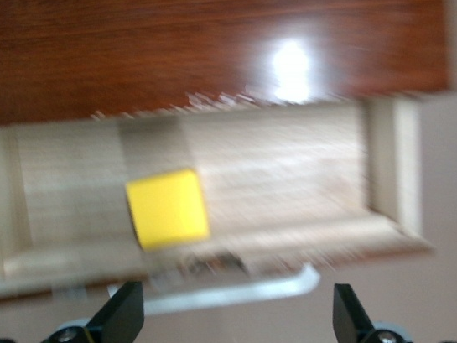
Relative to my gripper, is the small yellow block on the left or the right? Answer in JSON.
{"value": "left"}
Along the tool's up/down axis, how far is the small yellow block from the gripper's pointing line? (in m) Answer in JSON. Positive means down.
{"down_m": -0.015}
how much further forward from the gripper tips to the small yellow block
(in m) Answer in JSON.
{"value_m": 0.105}
